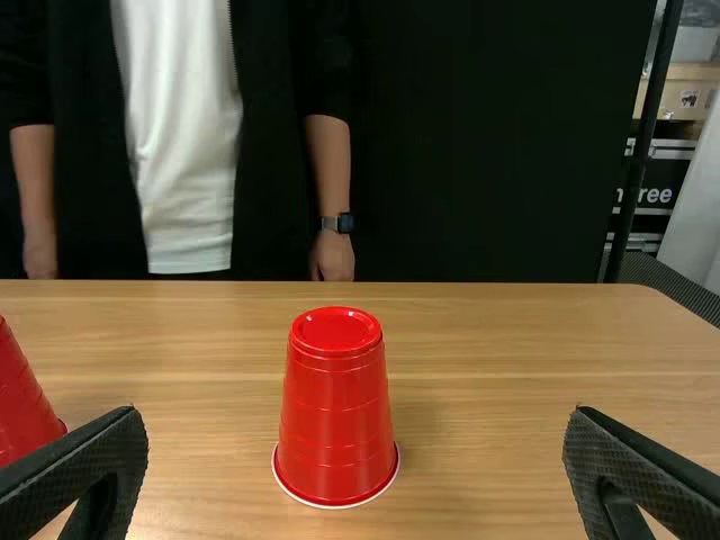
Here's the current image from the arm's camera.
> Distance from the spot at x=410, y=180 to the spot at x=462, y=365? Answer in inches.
19.4
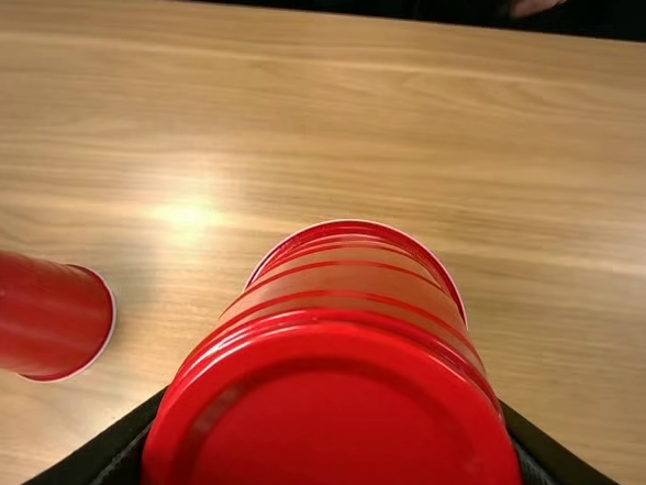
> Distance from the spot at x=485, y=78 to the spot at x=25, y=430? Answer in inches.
19.3
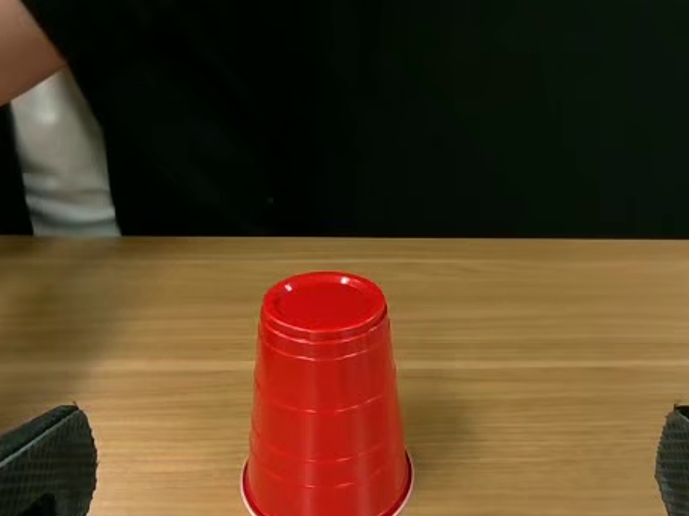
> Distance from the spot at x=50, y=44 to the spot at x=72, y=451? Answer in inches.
18.0
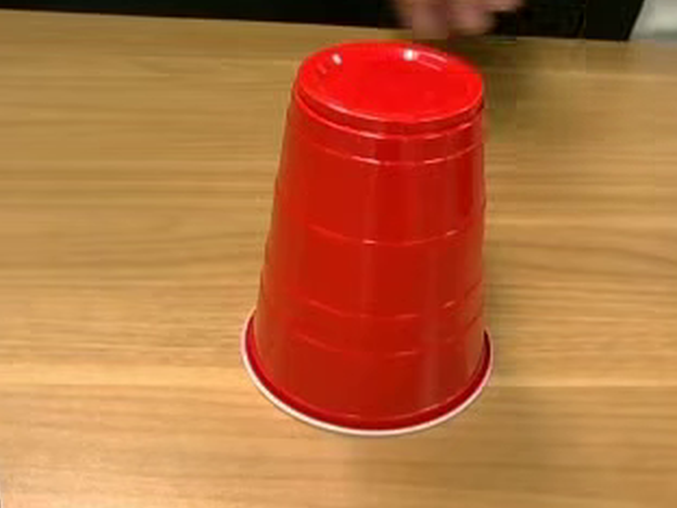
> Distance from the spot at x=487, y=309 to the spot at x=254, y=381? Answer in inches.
4.0
